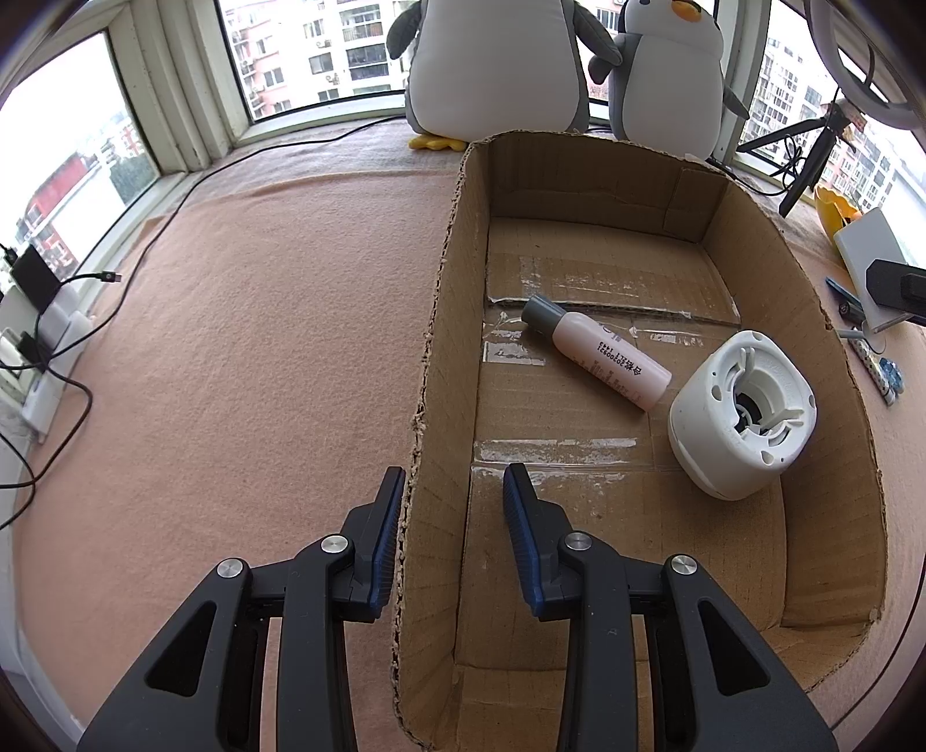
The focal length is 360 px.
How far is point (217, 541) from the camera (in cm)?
12.4
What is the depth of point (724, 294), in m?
0.170
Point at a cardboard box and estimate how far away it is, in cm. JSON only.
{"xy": [631, 236], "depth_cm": 19.9}
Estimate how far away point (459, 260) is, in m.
0.125
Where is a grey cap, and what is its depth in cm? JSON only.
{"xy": [541, 314], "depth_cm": 15.1}
